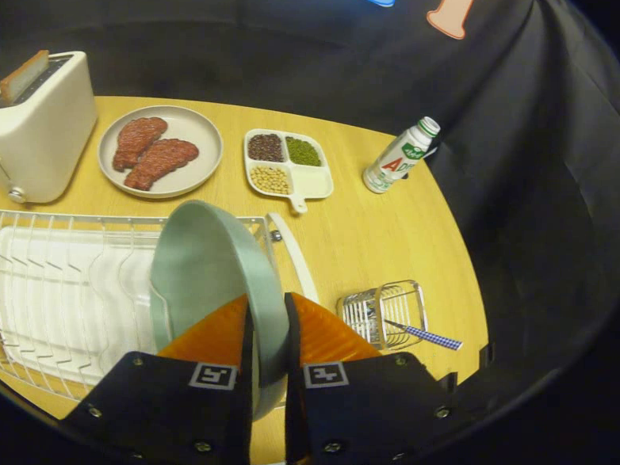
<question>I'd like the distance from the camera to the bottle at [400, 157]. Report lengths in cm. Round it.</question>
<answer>42 cm</answer>
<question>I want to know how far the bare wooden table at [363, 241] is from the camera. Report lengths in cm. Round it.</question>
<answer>42 cm</answer>
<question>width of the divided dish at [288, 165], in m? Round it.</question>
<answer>0.16 m</answer>
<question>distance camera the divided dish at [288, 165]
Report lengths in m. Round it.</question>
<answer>0.45 m</answer>
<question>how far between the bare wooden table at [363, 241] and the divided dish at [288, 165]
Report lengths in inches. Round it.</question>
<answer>8 in</answer>
